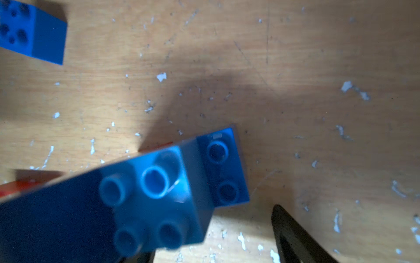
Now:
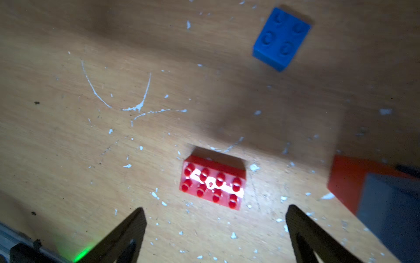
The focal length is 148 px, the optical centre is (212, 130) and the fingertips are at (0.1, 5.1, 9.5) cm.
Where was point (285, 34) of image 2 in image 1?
[17, 24]
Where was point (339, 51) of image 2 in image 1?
[102, 27]
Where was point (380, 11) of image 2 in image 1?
out of view
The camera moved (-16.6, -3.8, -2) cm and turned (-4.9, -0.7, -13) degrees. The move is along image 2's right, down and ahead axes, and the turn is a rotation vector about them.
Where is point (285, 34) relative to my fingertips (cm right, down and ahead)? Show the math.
Match in image 1: (17, 24)
Lens distortion: small
Without the rotation = (17, 24) rotated by (4.9, 0.7, 13) degrees = (38, -40)
Disparity in x = 38 - 285 = -247 px
Pixels from centre = 38 - 212 = -174 px
Depth = (focal length * move right - pixels from centre * move ahead) / disparity = (148 * (-16.6) - (-174) * (-2)) / (-247) = (-2456.8 - 348) / (-247) = -2804.8 / (-247) = 11.4 cm
Right of the camera: about 5.7 cm
Down from the camera: about -6.9 cm
From the fingertips = (right, down, depth) - fingertips = (5.7, -6.9, 11.4) - (0.1, 5.1, 9.5) = (5.6, -12.0, 1.9) cm
Would closing now pinch that exact spot? no
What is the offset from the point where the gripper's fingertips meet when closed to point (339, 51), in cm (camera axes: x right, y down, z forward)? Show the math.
Match in image 1: (102, 27)
Lens distortion: small
Without the rotation = (102, 27) rotated by (4.9, 0.7, 13) degrees = (126, -16)
Disparity in x = 126 - 339 = -213 px
Pixels from centre = 126 - 212 = -86 px
Depth = (focal length * move right - pixels from centre * move ahead) / disparity = (148 * (-16.6) - (-86) * (-2)) / (-213) = (-2456.8 - 172) / (-213) = -2628.8 / (-213) = 12.3 cm
Right of the camera: about 10.6 cm
Down from the camera: about -6.2 cm
From the fingertips = (right, down, depth) - fingertips = (10.6, -6.2, 12.3) - (0.1, 5.1, 9.5) = (10.5, -11.3, 2.8) cm
Would closing now pinch that exact spot? no
